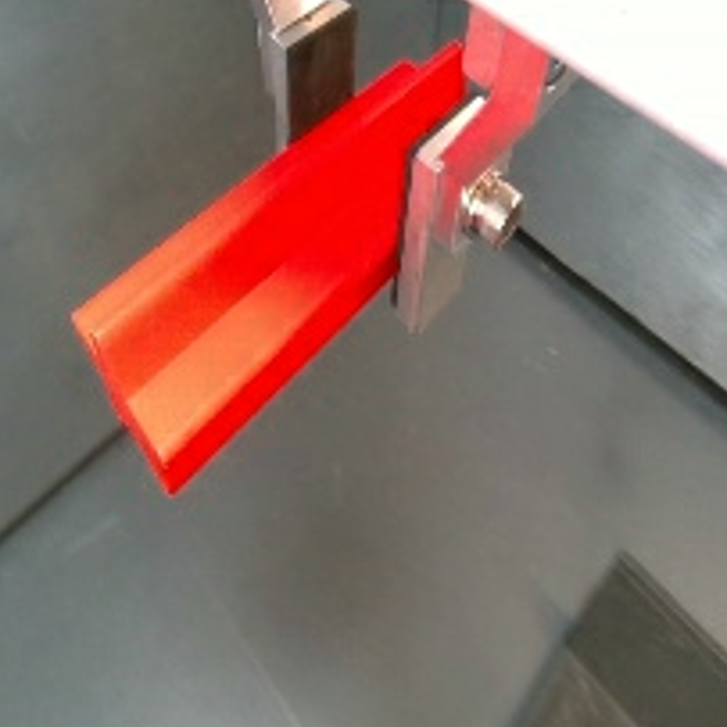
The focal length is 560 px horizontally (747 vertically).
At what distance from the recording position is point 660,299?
328 millimetres

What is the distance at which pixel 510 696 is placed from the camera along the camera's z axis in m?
0.247

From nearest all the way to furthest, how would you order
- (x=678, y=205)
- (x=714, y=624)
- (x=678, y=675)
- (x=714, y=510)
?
(x=678, y=675) → (x=714, y=624) → (x=714, y=510) → (x=678, y=205)

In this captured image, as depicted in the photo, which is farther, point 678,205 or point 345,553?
point 678,205

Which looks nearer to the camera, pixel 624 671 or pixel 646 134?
pixel 624 671

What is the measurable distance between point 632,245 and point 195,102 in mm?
257

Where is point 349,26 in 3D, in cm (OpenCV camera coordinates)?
(-0.4, -6.2, 13.6)

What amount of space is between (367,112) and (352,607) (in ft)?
0.602

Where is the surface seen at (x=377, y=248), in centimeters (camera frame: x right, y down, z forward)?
(0.3, -1.9, 12.6)

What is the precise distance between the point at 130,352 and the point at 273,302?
0.097 feet

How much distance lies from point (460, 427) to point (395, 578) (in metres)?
0.073

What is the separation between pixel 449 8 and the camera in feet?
1.272

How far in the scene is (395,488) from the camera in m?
0.288

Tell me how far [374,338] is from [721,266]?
0.628 ft

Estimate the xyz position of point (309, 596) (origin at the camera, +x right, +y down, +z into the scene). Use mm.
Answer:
(-25, 81, 261)

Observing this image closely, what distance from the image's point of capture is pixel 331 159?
4.86 inches

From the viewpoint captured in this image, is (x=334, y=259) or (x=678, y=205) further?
(x=678, y=205)

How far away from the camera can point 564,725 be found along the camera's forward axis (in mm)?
237

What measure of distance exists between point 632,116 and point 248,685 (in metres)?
0.312

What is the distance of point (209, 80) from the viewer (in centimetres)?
30.2

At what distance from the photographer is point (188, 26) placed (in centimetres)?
29.4

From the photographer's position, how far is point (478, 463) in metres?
0.297

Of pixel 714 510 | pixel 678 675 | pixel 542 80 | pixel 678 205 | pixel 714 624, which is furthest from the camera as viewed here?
pixel 678 205
